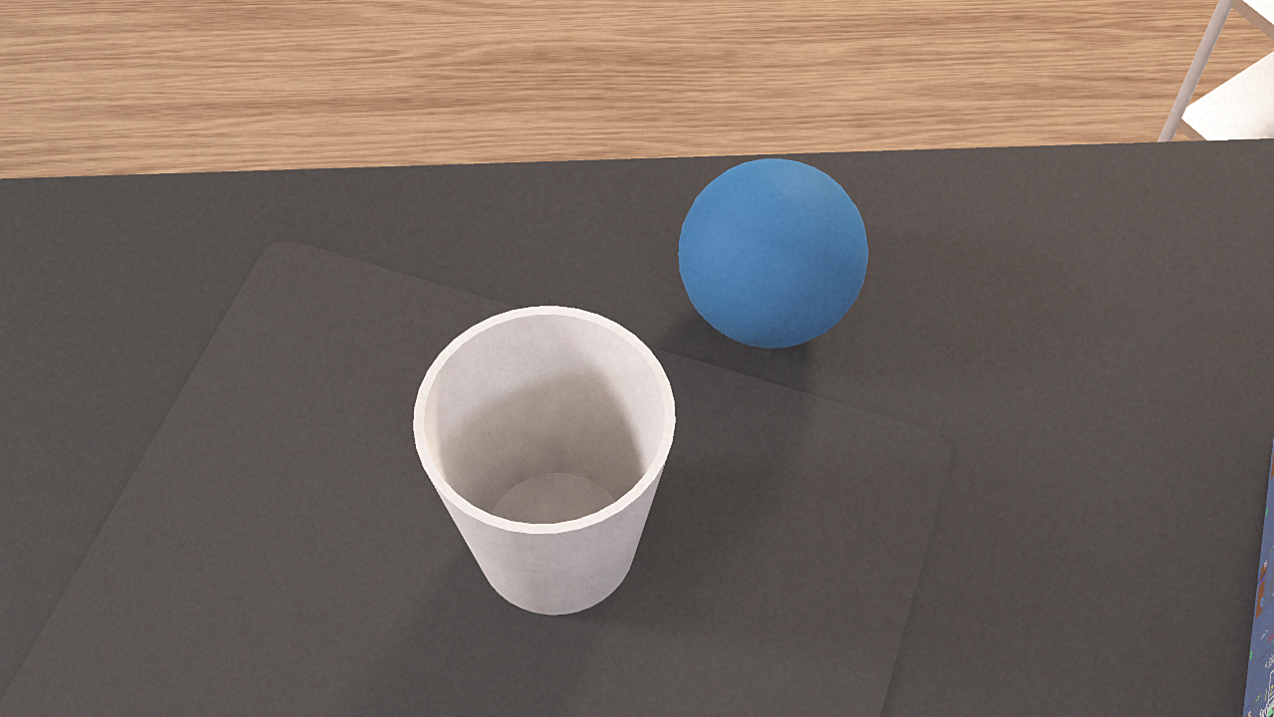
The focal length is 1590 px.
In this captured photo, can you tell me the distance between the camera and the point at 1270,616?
50.4 cm

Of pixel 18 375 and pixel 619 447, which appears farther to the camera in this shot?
pixel 18 375

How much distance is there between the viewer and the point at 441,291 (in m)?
0.590

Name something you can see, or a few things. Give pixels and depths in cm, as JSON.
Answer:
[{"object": "ball", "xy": [772, 253], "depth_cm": 52.7}]

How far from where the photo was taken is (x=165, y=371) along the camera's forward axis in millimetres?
573

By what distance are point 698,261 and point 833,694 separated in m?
0.151

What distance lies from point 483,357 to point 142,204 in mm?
200

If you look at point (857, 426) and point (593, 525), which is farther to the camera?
point (857, 426)

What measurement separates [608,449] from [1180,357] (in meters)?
0.216

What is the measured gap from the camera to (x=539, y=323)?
0.485 meters

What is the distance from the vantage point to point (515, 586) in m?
0.499

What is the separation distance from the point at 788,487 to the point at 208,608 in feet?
0.652

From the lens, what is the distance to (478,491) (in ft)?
1.711

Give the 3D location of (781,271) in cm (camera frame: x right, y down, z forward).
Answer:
(4.8, -2.9, 52.8)

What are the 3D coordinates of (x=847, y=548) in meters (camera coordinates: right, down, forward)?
(0.071, 0.064, 0.535)

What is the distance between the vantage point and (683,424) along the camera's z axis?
1.837ft

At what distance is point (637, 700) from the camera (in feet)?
1.663

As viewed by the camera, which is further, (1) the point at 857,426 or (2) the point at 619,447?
(1) the point at 857,426
